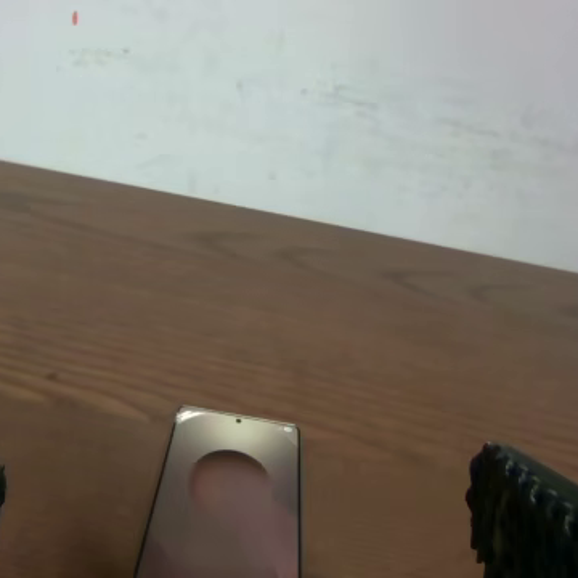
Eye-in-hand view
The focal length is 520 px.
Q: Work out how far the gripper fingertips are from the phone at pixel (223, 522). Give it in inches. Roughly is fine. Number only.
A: 7
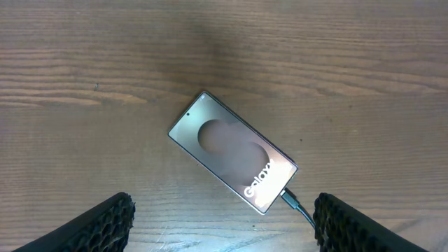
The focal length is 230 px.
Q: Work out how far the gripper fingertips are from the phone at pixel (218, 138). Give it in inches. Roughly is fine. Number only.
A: 8
